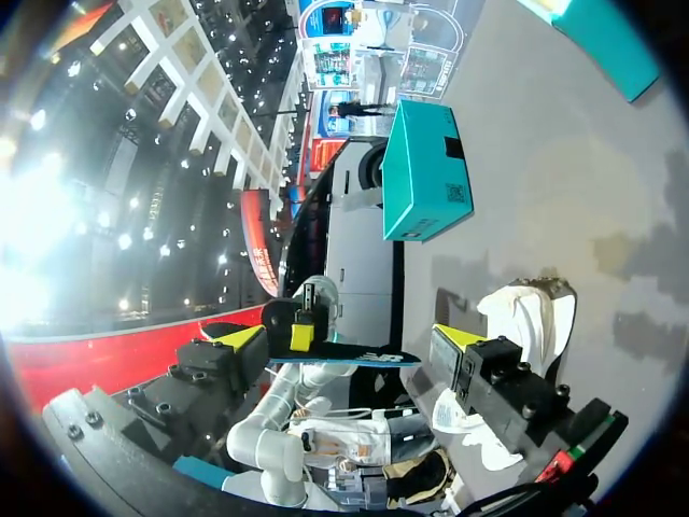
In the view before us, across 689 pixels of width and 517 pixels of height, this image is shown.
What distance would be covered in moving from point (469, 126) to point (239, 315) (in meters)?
7.59

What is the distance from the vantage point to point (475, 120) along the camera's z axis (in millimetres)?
378

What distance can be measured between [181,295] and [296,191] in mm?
4698

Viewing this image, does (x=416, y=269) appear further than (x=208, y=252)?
No

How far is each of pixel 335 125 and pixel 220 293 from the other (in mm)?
6508

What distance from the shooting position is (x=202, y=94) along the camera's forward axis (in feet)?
13.50

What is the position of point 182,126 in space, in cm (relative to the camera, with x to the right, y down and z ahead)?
(-426.8, -311.0, 406.3)

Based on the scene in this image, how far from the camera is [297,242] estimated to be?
275.4 cm

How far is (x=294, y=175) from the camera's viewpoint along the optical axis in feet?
23.73

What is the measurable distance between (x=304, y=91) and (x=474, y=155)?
8.97m

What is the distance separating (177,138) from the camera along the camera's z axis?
4025 mm

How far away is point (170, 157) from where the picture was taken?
13.251 feet

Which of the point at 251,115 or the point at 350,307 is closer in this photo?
the point at 350,307

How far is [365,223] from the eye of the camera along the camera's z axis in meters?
2.79

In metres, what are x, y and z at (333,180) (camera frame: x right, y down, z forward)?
(-0.209, -0.874, 2.860)

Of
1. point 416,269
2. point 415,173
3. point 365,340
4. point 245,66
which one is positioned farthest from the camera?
point 245,66

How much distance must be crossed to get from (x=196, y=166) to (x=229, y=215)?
77.56 inches

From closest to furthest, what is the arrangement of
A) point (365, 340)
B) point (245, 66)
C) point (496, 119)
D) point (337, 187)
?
point (496, 119) < point (365, 340) < point (337, 187) < point (245, 66)

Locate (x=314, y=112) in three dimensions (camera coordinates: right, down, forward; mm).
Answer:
(-1193, -4686, 6865)

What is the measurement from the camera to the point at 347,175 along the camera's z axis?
287.2cm

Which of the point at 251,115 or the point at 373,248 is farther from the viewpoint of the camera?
the point at 251,115

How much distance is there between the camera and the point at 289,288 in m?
2.73

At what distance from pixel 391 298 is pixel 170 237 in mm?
5392
